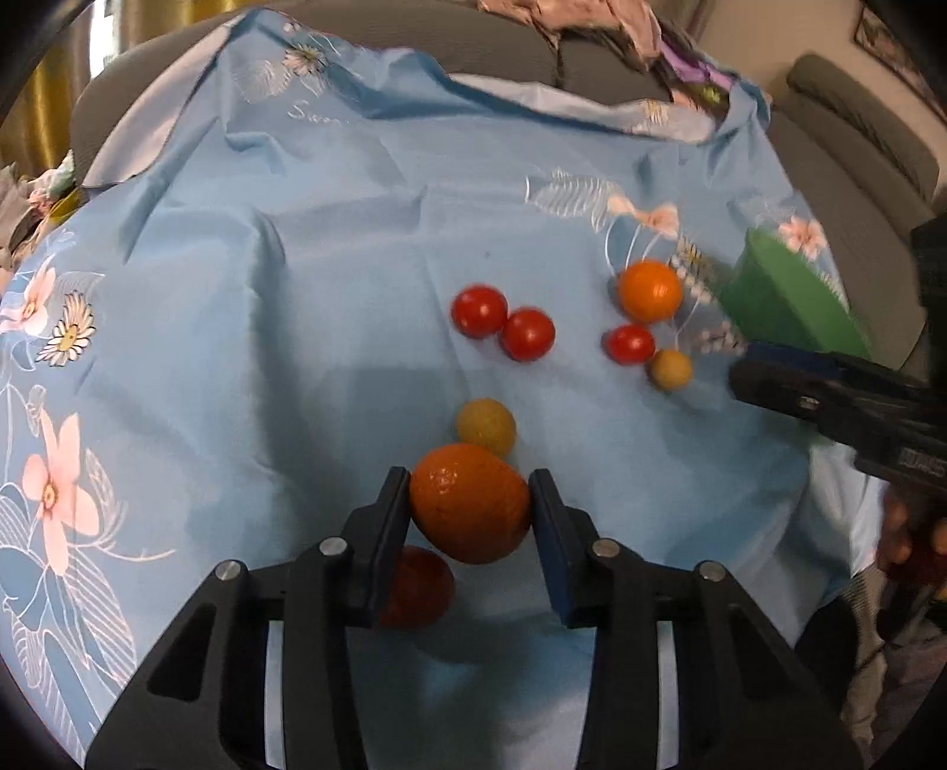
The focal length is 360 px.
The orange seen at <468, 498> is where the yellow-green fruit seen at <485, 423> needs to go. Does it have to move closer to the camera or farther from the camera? closer
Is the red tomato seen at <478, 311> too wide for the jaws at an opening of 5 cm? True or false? false
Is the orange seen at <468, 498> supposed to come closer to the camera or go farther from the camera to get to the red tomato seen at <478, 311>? farther
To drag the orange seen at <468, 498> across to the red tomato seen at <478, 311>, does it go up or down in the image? up
